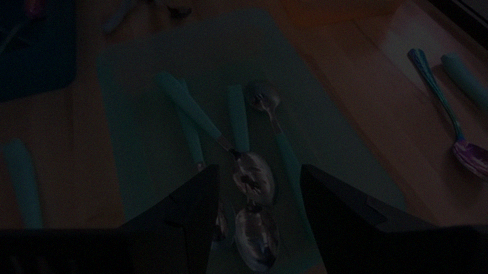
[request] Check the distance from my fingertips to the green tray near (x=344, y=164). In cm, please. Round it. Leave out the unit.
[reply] 17
